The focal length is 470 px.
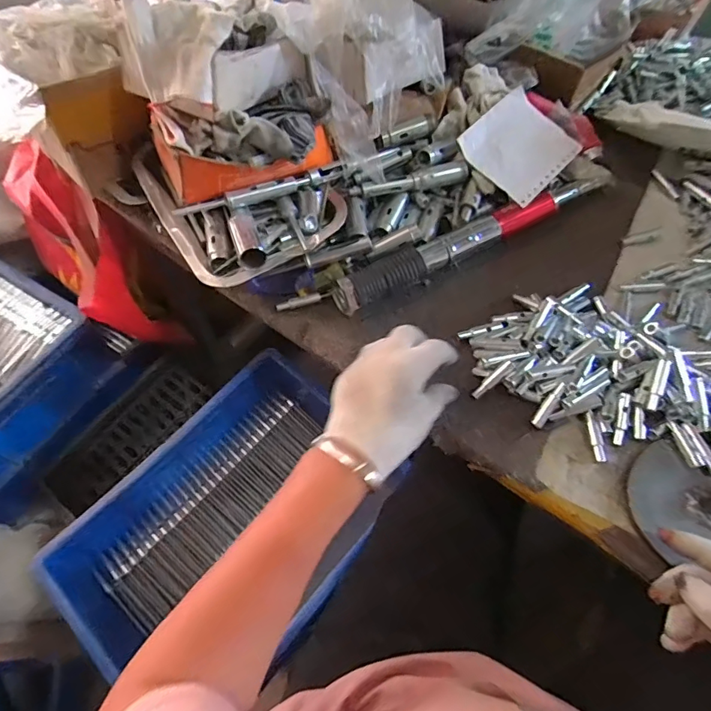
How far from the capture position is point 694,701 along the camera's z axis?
53.0 centimetres

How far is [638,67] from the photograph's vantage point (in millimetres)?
714

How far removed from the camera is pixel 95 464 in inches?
31.67

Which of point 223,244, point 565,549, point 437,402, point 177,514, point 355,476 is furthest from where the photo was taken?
point 177,514

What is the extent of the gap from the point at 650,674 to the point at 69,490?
2.818ft

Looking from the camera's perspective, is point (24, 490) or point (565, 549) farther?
point (24, 490)

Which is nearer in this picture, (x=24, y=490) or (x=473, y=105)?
(x=473, y=105)

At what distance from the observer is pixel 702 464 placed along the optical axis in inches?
16.95

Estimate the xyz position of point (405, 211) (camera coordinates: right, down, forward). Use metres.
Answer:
(0.063, -0.179, 0.588)

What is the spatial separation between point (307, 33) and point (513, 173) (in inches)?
11.51

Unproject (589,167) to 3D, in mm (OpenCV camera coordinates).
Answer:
(304, -244, 612)

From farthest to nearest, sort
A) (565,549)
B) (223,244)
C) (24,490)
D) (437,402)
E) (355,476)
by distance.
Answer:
(24,490)
(565,549)
(223,244)
(437,402)
(355,476)

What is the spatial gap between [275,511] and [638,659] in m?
0.516

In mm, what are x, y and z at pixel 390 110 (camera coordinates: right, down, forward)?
(44, -305, 584)

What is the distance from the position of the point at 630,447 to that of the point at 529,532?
0.229m

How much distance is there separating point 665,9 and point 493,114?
1.680 feet

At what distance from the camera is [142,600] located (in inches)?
25.16

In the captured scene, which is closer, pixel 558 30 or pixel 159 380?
pixel 558 30

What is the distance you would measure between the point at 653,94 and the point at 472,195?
389 millimetres

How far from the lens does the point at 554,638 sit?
0.614 meters

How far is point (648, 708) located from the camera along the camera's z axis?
1.822 feet

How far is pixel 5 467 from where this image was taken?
0.750 meters

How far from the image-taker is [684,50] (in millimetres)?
722
